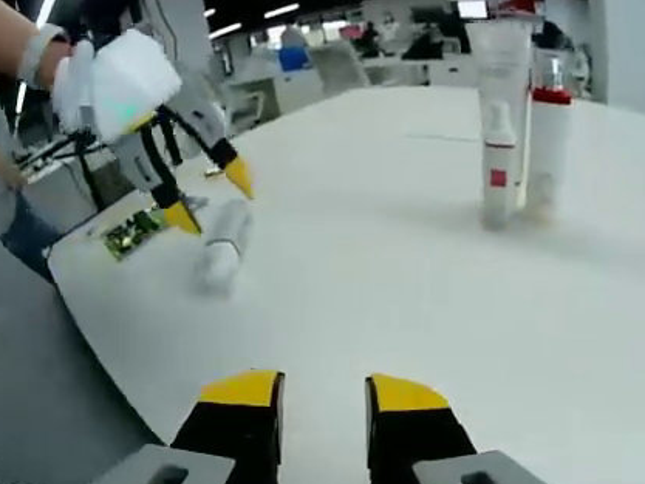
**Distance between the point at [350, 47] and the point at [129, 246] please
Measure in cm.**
Approx. 181.4 centimeters.

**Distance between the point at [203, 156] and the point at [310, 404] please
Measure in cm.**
Approx. 63.4 centimeters.

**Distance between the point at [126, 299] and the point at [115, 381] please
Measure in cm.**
Approx. 10.7 centimeters.

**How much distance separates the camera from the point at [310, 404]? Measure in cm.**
Approx. 17.5 centimeters.

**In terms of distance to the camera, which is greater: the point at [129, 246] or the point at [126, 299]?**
The point at [129, 246].

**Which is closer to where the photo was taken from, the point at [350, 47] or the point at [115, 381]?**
The point at [115, 381].

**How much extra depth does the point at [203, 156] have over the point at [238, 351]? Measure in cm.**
Approx. 46.4 centimeters.

